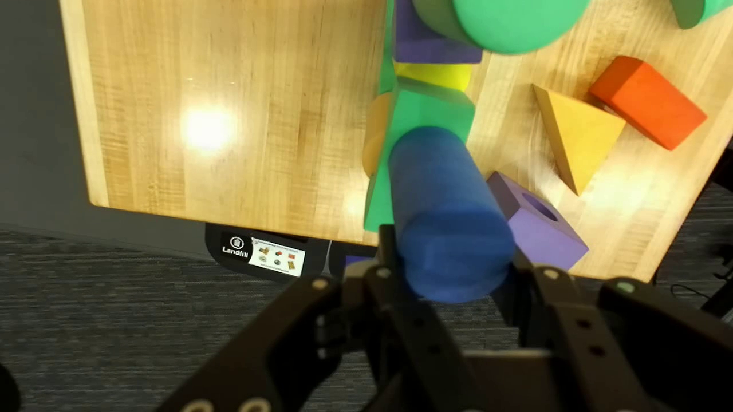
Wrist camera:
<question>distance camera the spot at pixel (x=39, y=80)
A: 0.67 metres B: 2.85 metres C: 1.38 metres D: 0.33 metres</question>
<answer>C</answer>
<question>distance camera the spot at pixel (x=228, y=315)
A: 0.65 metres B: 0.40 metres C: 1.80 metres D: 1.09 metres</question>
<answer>C</answer>
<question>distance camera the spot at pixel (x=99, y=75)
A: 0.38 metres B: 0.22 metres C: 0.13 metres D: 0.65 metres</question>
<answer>A</answer>
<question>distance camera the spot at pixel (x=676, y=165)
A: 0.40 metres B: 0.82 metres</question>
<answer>A</answer>
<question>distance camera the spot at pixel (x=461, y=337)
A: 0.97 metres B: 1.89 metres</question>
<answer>B</answer>
